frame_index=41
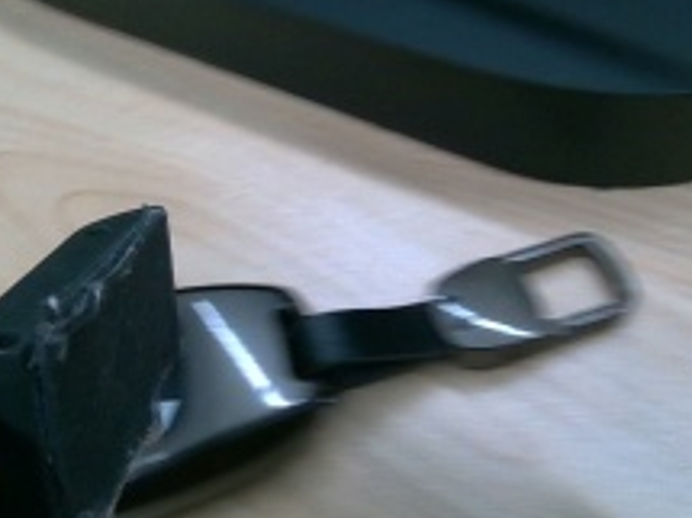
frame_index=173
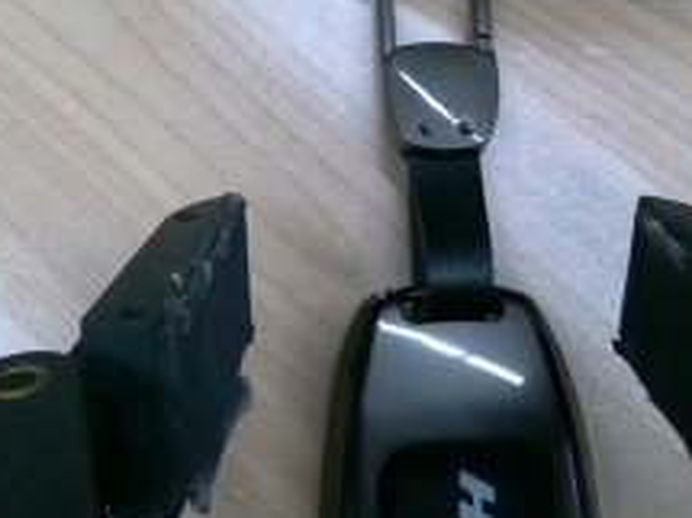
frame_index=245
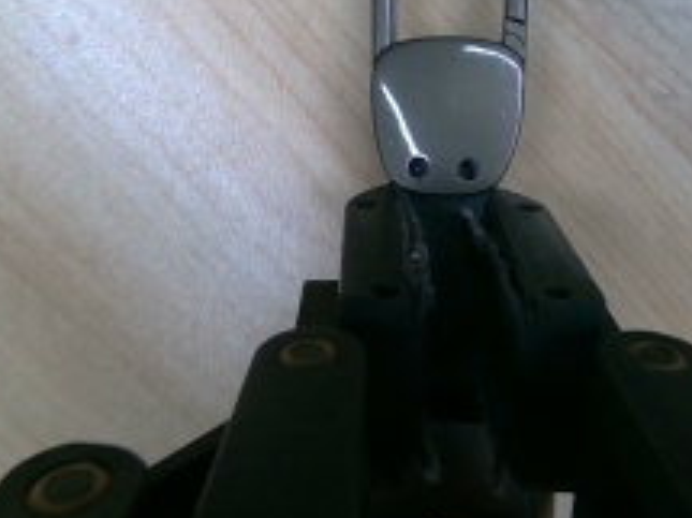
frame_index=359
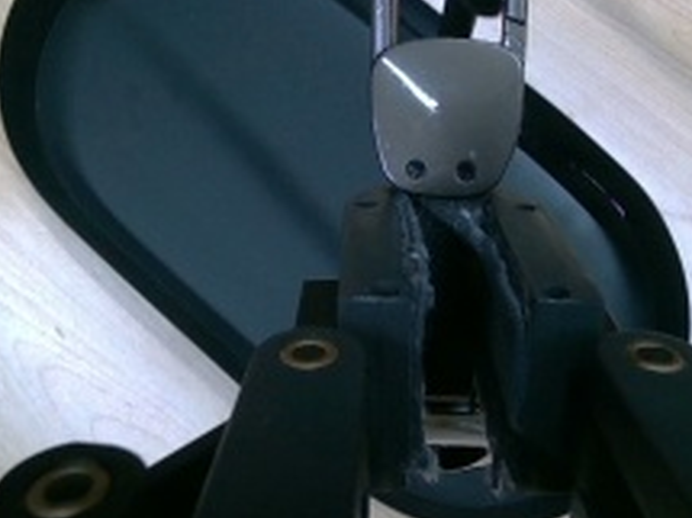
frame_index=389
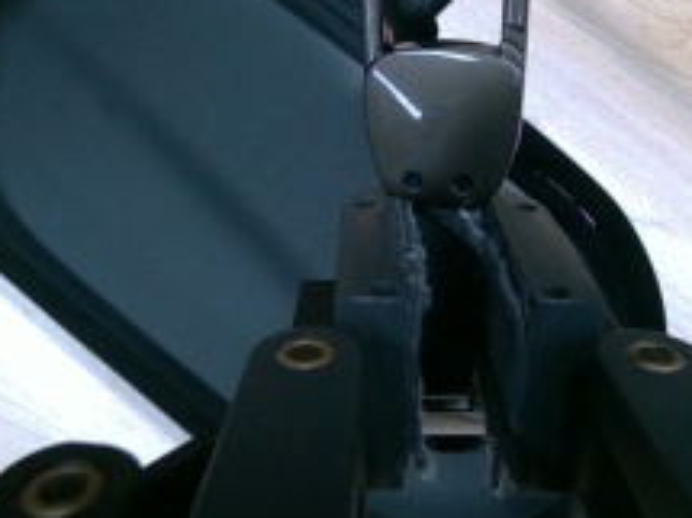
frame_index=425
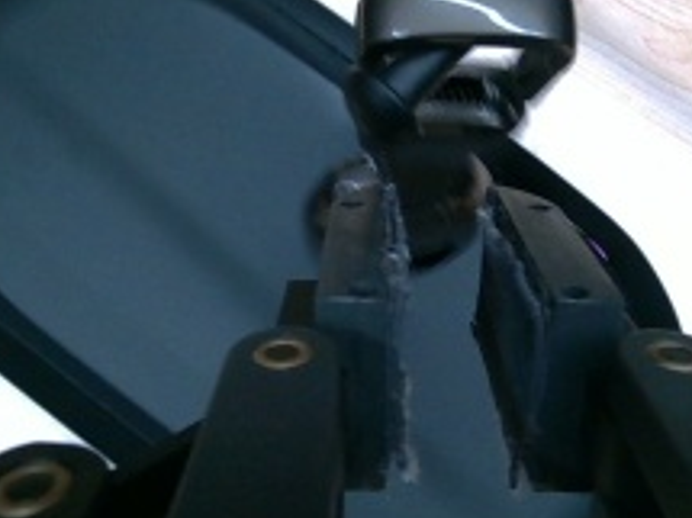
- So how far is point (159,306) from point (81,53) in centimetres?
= 9.7
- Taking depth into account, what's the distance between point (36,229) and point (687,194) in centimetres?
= 23.5
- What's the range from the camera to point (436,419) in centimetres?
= 24.5
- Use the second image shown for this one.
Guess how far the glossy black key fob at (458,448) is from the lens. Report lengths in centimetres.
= 10.2
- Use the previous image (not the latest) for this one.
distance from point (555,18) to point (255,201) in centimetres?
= 14.2
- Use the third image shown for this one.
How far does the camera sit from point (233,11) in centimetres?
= 10.4
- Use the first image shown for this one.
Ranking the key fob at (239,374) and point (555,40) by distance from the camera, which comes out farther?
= point (555,40)
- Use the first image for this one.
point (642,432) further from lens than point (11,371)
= yes
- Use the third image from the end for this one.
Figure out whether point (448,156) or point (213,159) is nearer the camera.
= point (448,156)
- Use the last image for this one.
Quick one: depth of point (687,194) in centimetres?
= 25.1
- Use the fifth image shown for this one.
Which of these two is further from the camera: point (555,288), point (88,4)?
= point (88,4)
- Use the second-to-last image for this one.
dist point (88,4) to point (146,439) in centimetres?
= 16.8
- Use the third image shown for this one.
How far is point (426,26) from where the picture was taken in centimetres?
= 10.2
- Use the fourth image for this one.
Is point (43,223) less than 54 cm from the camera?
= yes
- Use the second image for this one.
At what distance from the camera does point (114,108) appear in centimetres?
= 12.8
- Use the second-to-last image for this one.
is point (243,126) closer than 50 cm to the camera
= yes
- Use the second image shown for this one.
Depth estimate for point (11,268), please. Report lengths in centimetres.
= 12.2
